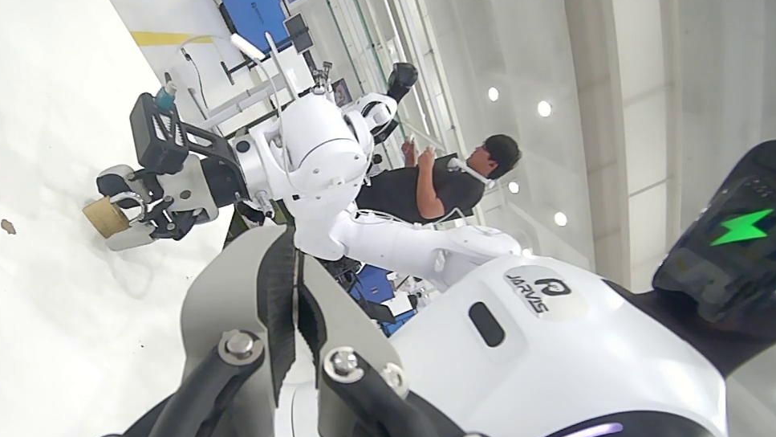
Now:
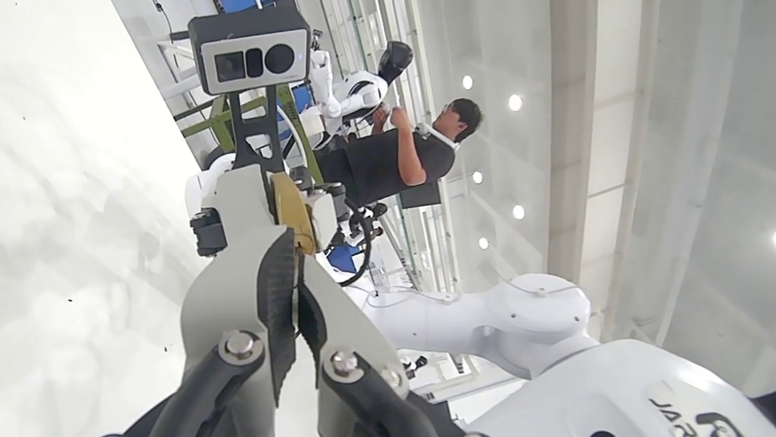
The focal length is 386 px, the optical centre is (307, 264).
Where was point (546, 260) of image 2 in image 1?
[594, 265]
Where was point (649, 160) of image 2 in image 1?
[686, 150]
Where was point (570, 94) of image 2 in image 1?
[597, 93]
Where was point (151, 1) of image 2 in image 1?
[180, 52]
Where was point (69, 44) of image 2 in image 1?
[123, 88]
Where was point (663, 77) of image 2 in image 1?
[688, 66]
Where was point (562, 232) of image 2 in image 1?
[607, 232]
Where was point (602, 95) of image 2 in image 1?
[628, 91]
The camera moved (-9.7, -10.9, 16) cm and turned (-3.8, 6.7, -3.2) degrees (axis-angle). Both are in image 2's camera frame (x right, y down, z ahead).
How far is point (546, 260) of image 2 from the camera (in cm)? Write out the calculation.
In image 1: (594, 265)
Lens distortion: too large to triangulate
Depth: about 515.6 cm
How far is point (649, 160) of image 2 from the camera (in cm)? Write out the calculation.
In image 1: (686, 150)
Lens distortion: too large to triangulate
Depth: about 339.7 cm
